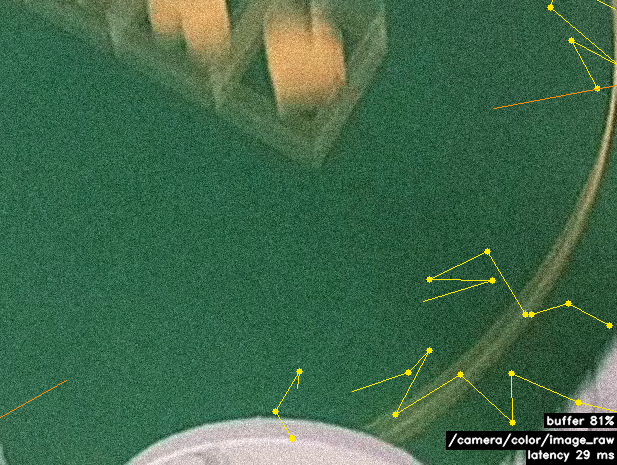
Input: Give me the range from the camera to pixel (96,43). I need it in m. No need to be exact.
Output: 0.27 m.
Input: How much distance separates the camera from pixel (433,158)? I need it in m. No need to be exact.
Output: 0.27 m.
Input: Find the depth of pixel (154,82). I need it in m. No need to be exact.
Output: 0.27 m.
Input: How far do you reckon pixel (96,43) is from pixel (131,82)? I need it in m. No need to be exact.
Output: 0.02 m.
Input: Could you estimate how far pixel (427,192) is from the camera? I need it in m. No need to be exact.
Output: 0.27 m.
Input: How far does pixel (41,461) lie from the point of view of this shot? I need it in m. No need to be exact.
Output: 0.24 m.
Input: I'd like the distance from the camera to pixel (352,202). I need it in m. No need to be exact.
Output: 0.27 m.
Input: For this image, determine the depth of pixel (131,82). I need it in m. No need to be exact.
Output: 0.27 m.
